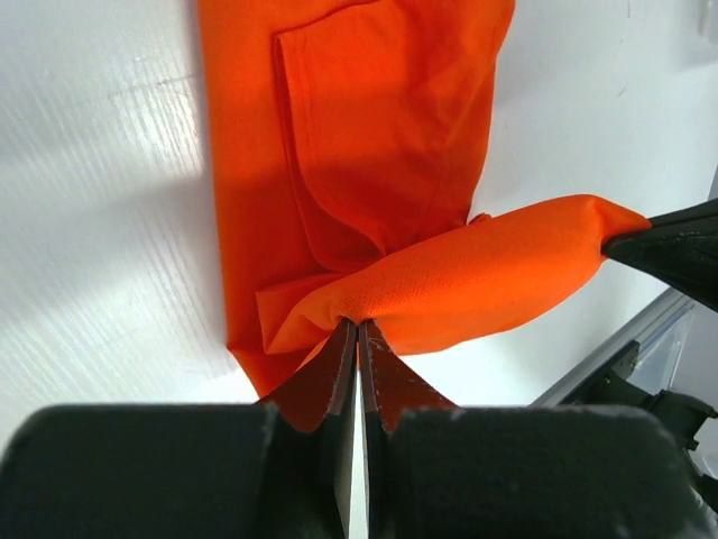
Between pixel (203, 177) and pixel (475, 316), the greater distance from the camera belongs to pixel (203, 177).
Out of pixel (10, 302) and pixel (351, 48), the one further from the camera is pixel (351, 48).
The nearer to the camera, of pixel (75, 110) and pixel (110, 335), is pixel (75, 110).
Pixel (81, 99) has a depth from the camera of 17.8 cm.
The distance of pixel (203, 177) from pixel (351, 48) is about 10.2 cm.
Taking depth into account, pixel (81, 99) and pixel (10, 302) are 9.3 cm apart.
